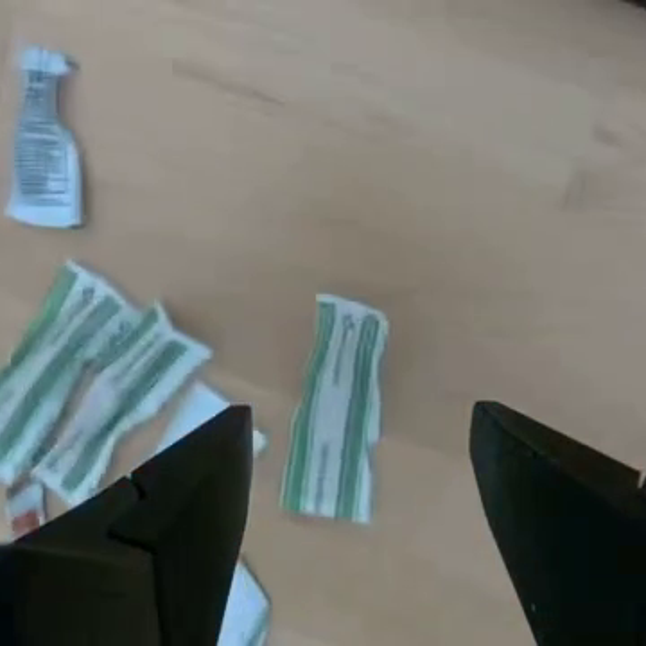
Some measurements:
**I'd like the distance from the camera to the green-striped strip @ <171, 352>. [centimeters] Return JSON.**
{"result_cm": 20.6}

**Right or left: which way to slide the gripper toward the green-striped strip @ <171, 352>? Return JSON.**
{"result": "left"}

